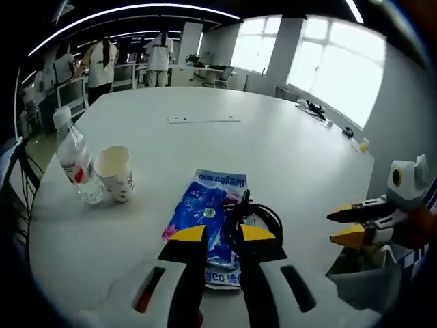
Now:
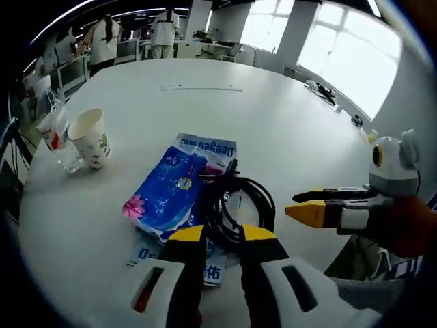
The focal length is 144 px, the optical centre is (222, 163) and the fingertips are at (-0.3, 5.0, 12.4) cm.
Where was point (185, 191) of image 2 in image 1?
[211, 219]
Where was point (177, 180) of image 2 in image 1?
[202, 210]
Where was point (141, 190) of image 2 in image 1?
[174, 220]
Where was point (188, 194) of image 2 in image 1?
[214, 221]
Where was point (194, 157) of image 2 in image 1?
[216, 191]
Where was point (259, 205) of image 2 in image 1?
[269, 224]
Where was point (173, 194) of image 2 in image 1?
[202, 222]
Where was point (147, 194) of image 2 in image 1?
[180, 224]
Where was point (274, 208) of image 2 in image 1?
[281, 226]
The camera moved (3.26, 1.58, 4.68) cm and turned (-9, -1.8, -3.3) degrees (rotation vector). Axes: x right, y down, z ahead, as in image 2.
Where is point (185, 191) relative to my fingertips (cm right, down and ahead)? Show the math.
Same point in image 1: (211, 219)
Lens distortion: small
With the camera's turn undone = (211, 219) rotated by (9, 1.8, 3.3) degrees = (214, 194)
Parallax in x = 214 − 185 = 29 px
Pixels from centre = 214 − 222 = -8 px
Depth = (focal length × move right − pixels from centre × move ahead) / parallax = (144 × 3.26 − (-8) × 4.68) / 29 = (469.44 − (-37.44)) / 29 = 506.88 / 29 = 17.5 cm
Right of the camera ≈ -4.7 cm
Down from the camera ≈ 3.6 cm
From the fingertips = (right, down, depth) − fingertips = (-4.7, 3.6, 17.5) − (-0.3, 5.0, 12.4) = (-4.4, -1.4, 5.1) cm
Between the fingers? no
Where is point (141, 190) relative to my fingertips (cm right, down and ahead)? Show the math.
Same point in image 1: (174, 220)
Lens distortion: too large to triangulate
Depth by eye ≈ 15.7 cm
Right of the camera ≈ -10.1 cm
Down from the camera ≈ 3.4 cm
From the fingertips = (right, down, depth) − fingertips = (-10.1, 3.4, 15.7) − (-0.3, 5.0, 12.4) = (-9.8, -1.6, 3.3) cm
Between the fingers? no
